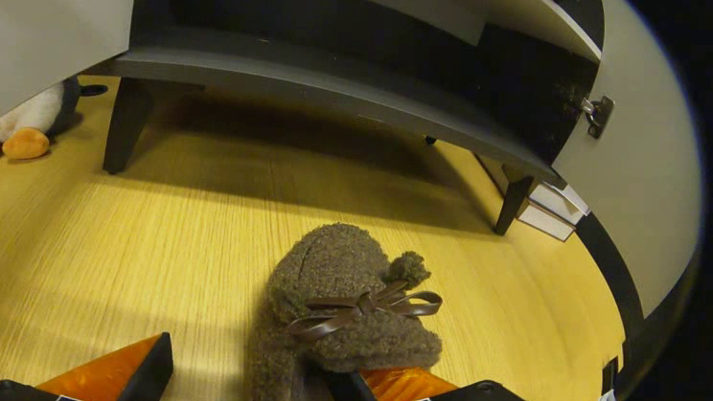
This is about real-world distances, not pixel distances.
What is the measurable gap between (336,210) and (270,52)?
0.661ft

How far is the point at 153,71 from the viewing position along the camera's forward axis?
17.2 centimetres

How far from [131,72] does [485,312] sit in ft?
1.26

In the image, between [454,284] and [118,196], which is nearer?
[118,196]

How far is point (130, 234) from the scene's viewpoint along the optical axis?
0.17 metres

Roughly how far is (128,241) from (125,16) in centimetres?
19.4

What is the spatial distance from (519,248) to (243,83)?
0.41 meters

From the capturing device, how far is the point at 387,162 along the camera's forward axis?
422 mm

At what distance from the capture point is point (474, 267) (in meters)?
0.31

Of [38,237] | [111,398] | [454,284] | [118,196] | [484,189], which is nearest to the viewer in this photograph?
[111,398]

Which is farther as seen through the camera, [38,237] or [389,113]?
[389,113]

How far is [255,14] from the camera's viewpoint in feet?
1.21

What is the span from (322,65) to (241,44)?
9.5 centimetres

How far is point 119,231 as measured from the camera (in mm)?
167

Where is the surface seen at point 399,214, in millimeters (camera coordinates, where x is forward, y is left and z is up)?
(329, -47, -17)

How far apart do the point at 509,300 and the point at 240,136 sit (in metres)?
0.37

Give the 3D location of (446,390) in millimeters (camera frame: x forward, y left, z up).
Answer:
(91, -41, -77)

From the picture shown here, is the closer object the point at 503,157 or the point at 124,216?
the point at 124,216

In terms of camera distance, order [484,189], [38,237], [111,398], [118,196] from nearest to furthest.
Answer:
[111,398] → [38,237] → [118,196] → [484,189]

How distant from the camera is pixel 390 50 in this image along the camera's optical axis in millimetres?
461

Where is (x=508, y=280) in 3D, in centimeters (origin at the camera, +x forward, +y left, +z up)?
(32.0, -18.6, -10.0)

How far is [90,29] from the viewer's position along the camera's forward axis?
10.2 centimetres

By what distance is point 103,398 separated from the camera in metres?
0.05
